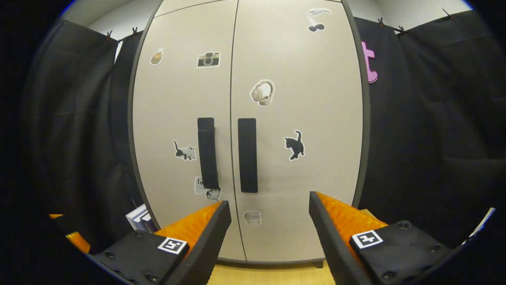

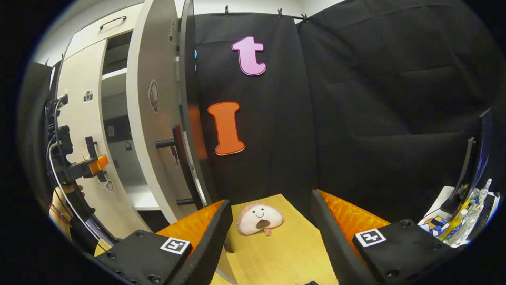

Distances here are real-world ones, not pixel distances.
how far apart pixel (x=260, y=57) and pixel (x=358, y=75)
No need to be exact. 60 centimeters.
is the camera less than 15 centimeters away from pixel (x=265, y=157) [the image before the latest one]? No.
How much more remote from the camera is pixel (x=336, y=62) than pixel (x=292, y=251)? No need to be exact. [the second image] 30 centimeters.
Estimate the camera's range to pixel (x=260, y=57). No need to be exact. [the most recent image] 91 centimeters.
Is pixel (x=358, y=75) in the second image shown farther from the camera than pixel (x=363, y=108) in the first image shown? Yes.
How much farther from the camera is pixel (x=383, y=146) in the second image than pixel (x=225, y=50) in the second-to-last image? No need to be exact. 45 centimeters.
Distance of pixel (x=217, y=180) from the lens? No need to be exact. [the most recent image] 96 centimeters.
